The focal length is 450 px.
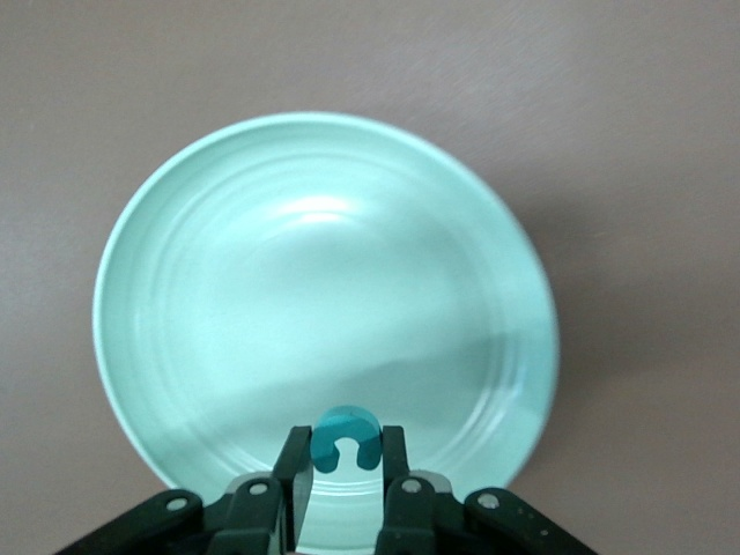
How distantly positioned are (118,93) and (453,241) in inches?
6.33

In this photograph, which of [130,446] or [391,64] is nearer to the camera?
[391,64]

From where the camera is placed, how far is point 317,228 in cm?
19.3

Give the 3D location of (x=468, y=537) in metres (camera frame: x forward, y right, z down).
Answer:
(0.105, 0.022, 0.060)

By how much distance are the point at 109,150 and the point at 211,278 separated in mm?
74

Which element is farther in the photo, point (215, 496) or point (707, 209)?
point (215, 496)

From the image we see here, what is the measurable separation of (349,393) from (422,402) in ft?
0.111

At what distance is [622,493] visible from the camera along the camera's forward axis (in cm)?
21.2

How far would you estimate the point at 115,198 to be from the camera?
208 mm

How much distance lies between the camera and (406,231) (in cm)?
18.9

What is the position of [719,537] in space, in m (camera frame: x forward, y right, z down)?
(0.211, 0.164, 0.120)

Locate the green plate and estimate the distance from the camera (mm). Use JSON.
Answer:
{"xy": [288, 278], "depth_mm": 200}

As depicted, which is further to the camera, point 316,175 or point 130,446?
point 130,446

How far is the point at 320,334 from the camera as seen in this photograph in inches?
8.05

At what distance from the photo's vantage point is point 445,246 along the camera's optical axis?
0.612 feet

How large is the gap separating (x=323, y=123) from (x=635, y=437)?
19.5cm

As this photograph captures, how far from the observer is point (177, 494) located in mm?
110

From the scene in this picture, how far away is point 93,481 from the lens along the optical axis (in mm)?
247
